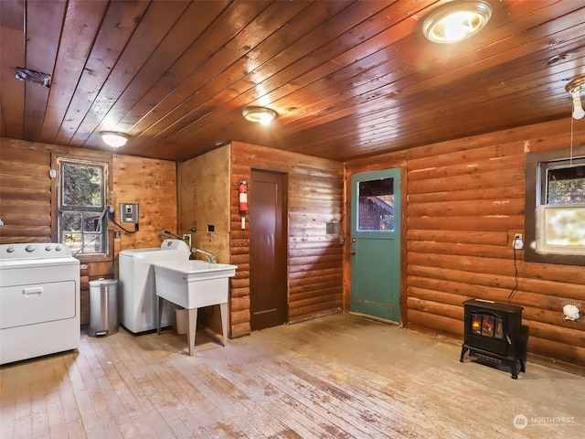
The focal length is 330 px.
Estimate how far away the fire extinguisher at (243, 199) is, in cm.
380.1
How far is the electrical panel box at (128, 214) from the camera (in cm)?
440.2
